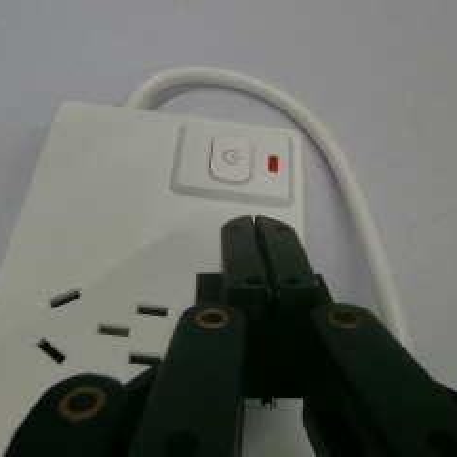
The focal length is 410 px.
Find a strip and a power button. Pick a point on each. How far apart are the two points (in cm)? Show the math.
Strip: pixel (94, 219), depth ≈ 12.1 cm
Power button: pixel (233, 160), depth ≈ 13.3 cm
Offset in the image plane ≈ 4.6 cm
Depth offset = 13.3 - 12.1 = 1.2 cm
Straight-line distance = √(offset in the image plane² + depth offset²) = √(4.6² + 1.2²) = 4.8 cm
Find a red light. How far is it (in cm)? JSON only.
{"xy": [273, 164], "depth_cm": 13.5}
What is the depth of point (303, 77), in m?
0.19
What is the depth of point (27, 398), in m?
0.10
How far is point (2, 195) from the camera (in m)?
0.15
